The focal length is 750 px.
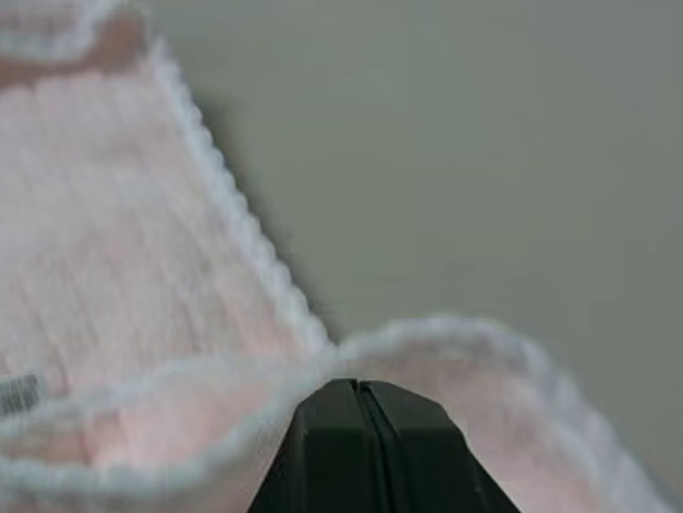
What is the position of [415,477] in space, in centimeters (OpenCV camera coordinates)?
(0.7, 2.1, 6.9)

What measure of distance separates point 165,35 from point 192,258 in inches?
4.40

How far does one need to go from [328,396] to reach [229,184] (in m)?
0.14

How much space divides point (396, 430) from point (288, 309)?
0.358 feet

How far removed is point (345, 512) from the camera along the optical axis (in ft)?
0.21

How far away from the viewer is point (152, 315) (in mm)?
177

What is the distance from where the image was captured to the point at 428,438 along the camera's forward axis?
0.244 feet

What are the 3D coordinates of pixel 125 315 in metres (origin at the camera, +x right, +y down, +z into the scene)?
(-0.053, 0.014, 0.177)

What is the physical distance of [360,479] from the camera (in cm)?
6.8

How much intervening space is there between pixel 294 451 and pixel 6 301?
131 mm

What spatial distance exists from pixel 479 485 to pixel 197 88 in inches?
8.24

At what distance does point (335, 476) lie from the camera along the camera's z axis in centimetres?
6.8

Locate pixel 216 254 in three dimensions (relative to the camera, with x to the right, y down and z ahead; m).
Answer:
(-0.033, 0.000, 0.196)

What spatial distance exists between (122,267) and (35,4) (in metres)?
0.11

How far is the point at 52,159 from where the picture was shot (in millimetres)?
217

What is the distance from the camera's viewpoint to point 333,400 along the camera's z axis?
3.30 inches

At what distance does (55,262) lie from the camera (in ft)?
0.61

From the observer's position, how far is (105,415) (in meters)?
0.15

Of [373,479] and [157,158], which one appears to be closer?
[373,479]

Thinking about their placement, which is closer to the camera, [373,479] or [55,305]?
[373,479]
